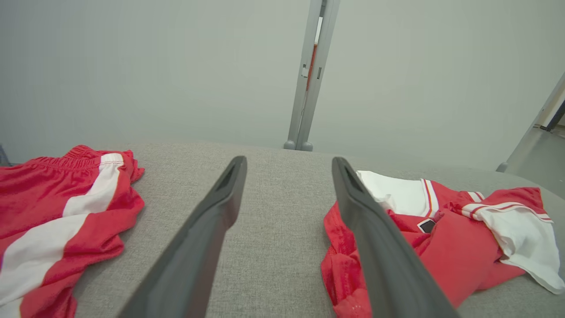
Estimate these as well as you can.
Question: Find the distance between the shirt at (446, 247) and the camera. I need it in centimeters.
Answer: 19 centimetres from the camera.

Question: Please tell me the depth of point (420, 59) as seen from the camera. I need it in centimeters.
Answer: It's about 67 centimetres away.

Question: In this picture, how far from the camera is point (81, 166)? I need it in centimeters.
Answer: I'd estimate 24 centimetres.

